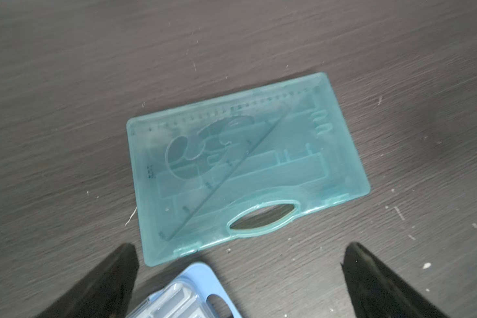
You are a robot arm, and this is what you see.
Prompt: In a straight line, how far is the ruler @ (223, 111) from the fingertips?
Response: About 0.206 meters straight-line.

